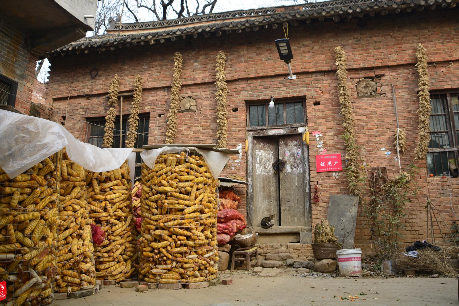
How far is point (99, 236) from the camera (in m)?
5.59
